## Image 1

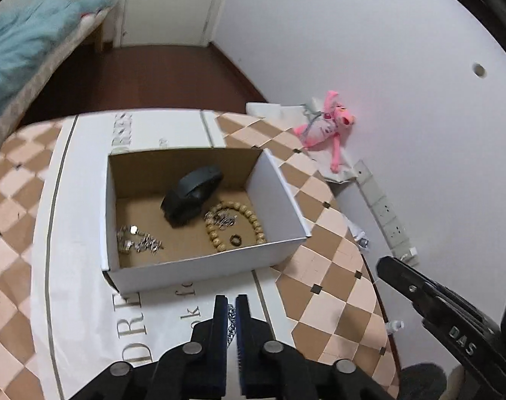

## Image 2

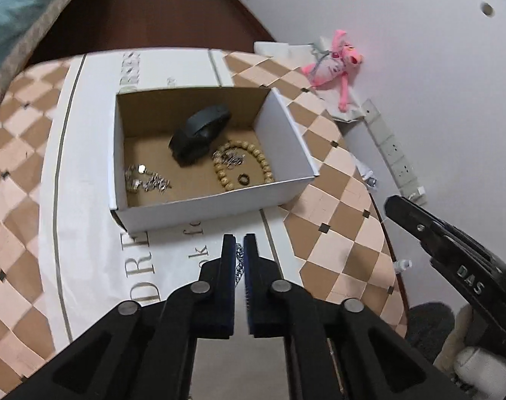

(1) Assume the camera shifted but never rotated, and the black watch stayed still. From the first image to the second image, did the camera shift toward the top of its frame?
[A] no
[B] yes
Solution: A
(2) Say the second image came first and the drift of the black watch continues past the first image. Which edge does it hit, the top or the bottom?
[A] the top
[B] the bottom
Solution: B
